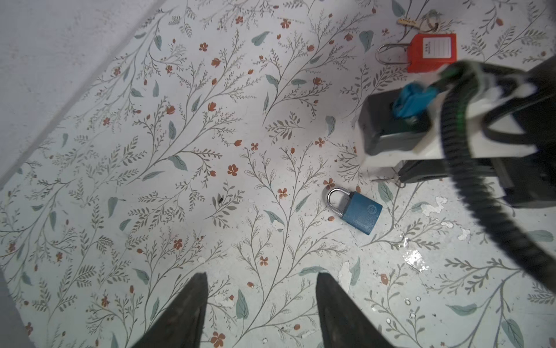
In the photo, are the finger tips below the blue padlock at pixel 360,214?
Yes.
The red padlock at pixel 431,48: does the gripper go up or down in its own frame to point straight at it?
Up.
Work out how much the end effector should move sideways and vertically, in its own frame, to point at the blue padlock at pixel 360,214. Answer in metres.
Right: 0.120 m, down: 0.058 m.
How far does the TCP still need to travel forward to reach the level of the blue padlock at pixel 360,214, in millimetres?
Around 123 mm.
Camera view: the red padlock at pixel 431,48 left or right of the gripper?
Right.
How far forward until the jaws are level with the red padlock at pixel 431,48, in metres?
Around 0.219 m.
